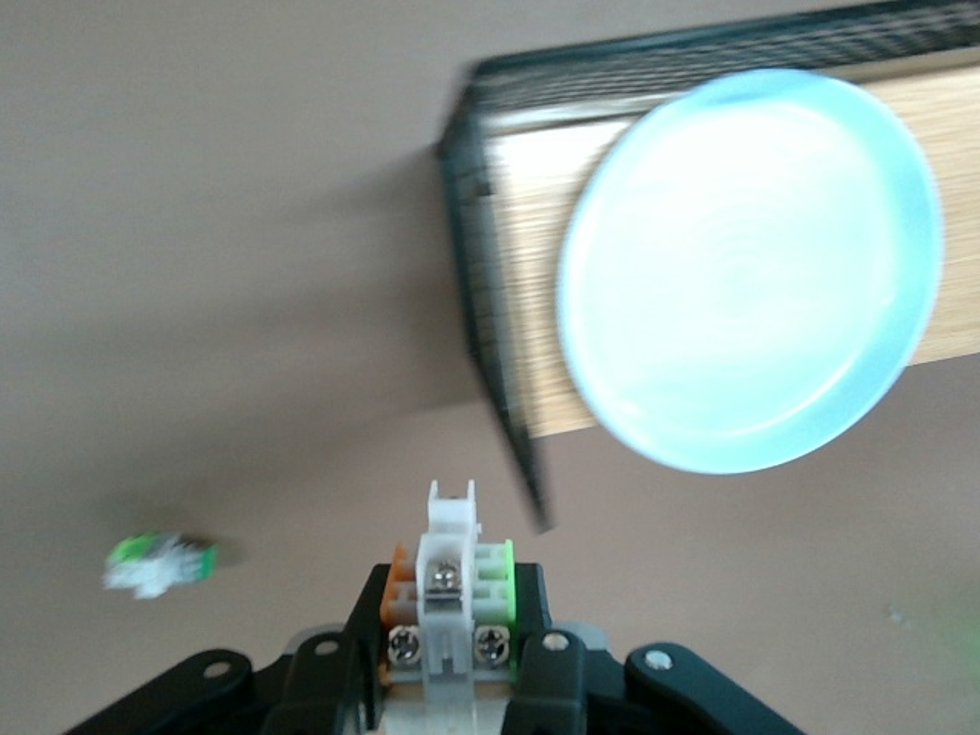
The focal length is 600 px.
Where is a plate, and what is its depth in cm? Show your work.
Pixel: (751, 267)
Edge pixels: (699, 470), (799, 70)
Size in pixels = sqrt((799 - 699)^2 + (470 - 70)^2) = 412 px
Physical size ≈ 18.9 cm
Depth = focal length * physical size / size in pixels = 600 * 18.9 / 412 = 27.5 cm
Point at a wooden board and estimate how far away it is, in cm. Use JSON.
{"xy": [539, 167], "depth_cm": 26.2}
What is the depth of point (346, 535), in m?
0.476
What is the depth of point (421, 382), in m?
0.448
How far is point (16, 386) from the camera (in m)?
0.409
